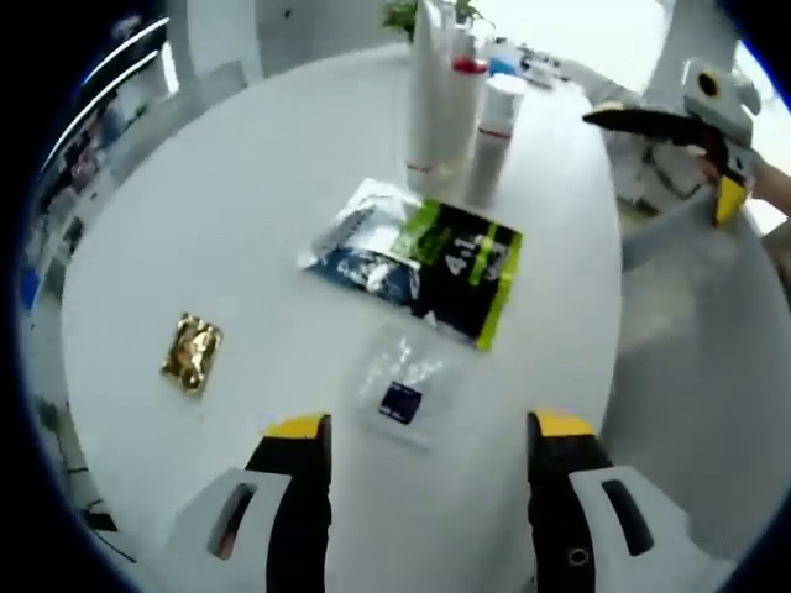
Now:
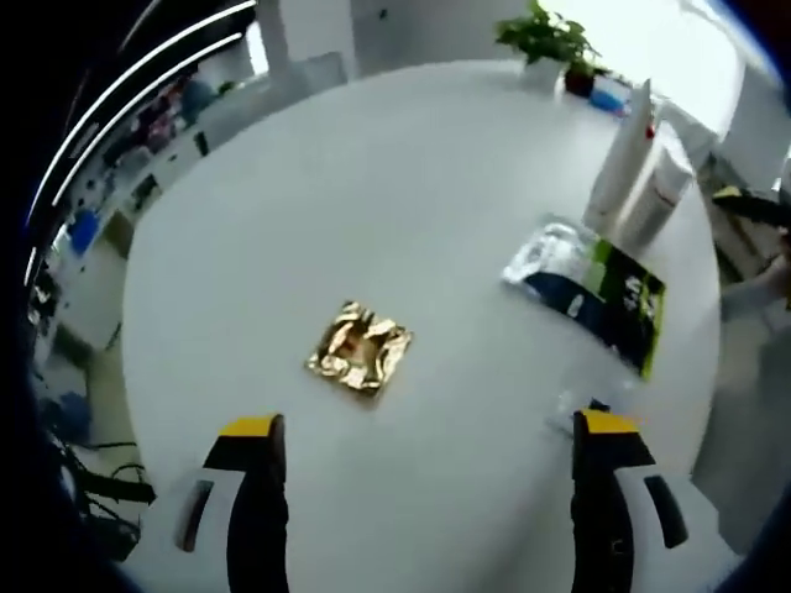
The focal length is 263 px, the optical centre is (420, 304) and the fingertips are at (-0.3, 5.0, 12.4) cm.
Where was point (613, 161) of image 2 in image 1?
[412, 104]
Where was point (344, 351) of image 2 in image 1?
[181, 355]
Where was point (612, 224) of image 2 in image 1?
[445, 180]
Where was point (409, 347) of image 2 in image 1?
[220, 344]
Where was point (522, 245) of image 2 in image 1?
[328, 225]
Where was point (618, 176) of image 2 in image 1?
[418, 118]
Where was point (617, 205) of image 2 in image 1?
[440, 157]
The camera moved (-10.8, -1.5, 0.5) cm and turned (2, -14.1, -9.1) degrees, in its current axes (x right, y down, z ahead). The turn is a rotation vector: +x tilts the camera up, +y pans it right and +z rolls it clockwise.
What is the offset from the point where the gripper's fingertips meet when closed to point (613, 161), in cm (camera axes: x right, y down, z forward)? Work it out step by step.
Match in image 1: (412, 104)
Lens distortion: too large to triangulate
Depth: about 15.5 cm
Right of the camera: about 16.7 cm
Down from the camera: about -12.3 cm
Offset = (right, down, depth) - fingertips = (16.7, -12.3, 15.5) - (-0.3, 5.0, 12.4) = (17.0, -17.3, 3.1) cm
Between the fingers? no
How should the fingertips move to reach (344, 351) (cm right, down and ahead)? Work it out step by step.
Match in image 1: (181, 355)
Lens distortion: too large to triangulate
Depth: about 18.5 cm
Right of the camera: about -5.6 cm
Down from the camera: about 3.5 cm
Offset = (right, down, depth) - fingertips = (-5.6, 3.5, 18.5) - (-0.3, 5.0, 12.4) = (-5.3, -1.5, 6.1) cm
Between the fingers? no
